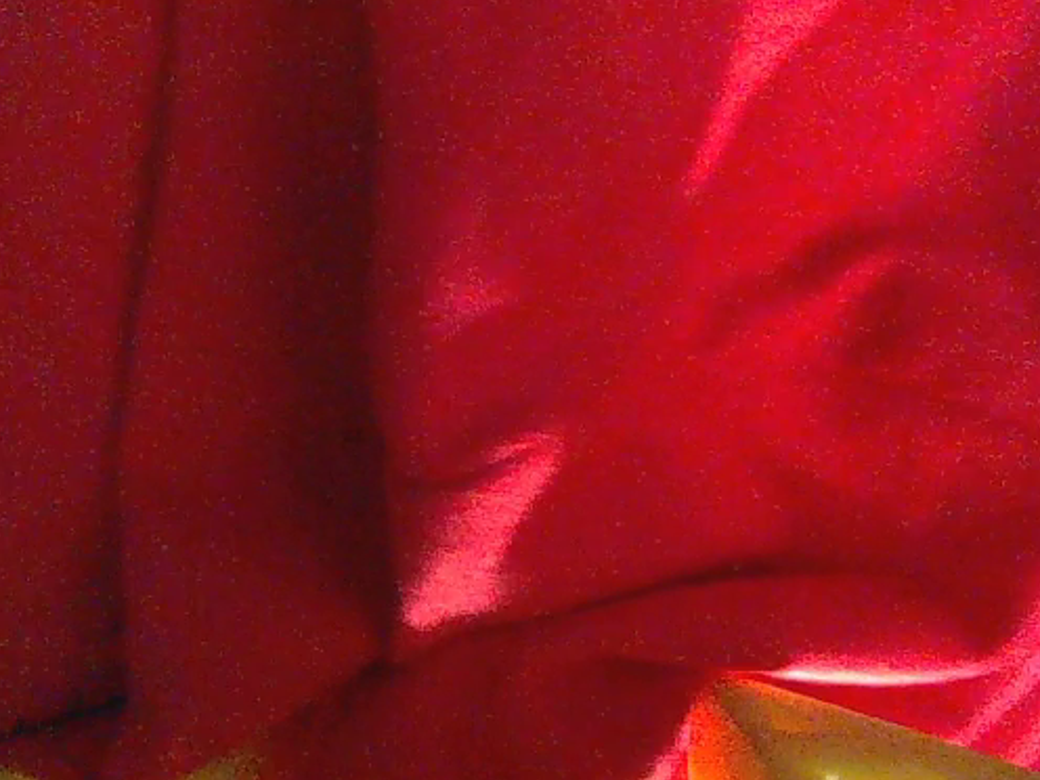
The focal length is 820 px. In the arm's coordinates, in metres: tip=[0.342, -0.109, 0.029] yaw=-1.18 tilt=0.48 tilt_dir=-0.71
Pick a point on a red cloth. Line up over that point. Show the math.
Red cloth: pixel (395, 347)
Going straight down, the gripper lands at: (497, 718)
Error right in the image ~ -0.009 m
Error up in the image ~ 0.043 m
Image right, in the arm's axes = (cos(yaw), sin(yaw)) = (cos(-1.18), sin(-1.18)) = (0.381, -0.925)
Image up, in the arm's axes = (-sin(yaw), cos(yaw)) = (0.925, 0.381)
Move = error right * image right + error up * image up = -0.009 * (0.381, -0.925) + 0.043 * (0.925, 0.381) = (0.036, 0.025) m
Goal = tip + move = (0.342, -0.109) + (0.036, 0.025) = (0.378, -0.084) m
Length of the move = sqrt(0.036**2 + 0.025**2) = 0.044 m
Lined up before moving (within 0.02 m)? 0.044 >= 0.02, so no
